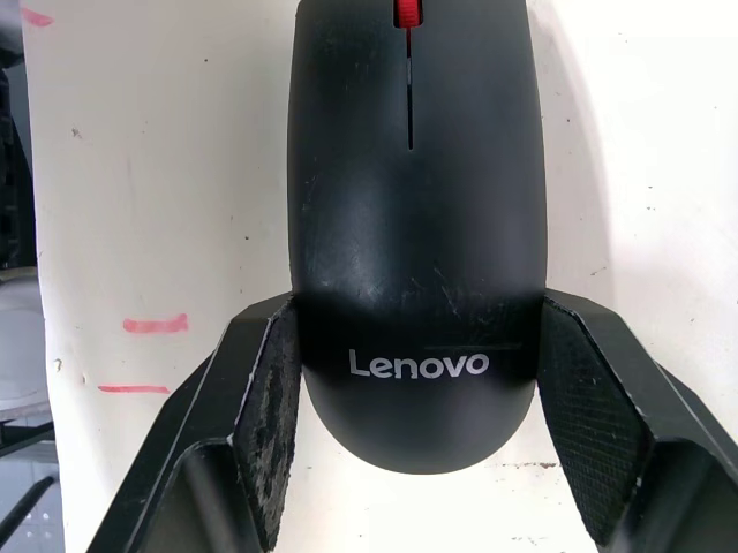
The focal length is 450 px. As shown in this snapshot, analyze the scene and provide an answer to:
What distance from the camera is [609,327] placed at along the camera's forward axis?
70 mm

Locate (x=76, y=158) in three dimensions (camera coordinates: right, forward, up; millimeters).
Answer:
(-90, 137, 35)

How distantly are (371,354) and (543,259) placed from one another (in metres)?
0.040

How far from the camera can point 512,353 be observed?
3.33 inches

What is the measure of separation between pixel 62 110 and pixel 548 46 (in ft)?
0.471

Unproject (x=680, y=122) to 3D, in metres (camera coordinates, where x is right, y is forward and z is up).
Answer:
(0.082, 0.115, 0.039)

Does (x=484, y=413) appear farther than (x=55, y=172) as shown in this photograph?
No

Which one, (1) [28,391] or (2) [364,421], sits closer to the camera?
(2) [364,421]

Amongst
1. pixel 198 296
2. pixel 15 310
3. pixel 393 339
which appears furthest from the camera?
pixel 15 310

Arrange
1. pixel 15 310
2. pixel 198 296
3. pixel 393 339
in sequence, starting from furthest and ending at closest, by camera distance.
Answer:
pixel 15 310 → pixel 198 296 → pixel 393 339

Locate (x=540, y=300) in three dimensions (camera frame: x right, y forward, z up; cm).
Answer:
(3.4, 8.7, -0.5)

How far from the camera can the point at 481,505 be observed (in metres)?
0.132

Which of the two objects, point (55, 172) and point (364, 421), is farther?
point (55, 172)

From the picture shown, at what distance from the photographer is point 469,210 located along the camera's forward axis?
0.267 feet

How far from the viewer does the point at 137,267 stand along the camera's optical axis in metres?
0.139

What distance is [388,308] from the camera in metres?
0.082

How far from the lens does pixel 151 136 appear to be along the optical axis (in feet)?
0.436

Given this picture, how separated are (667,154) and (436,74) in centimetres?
7.4

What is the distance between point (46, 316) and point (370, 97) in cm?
13.1

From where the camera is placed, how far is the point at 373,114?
0.084m

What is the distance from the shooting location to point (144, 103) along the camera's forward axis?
132 millimetres

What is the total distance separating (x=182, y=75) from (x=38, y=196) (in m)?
0.061
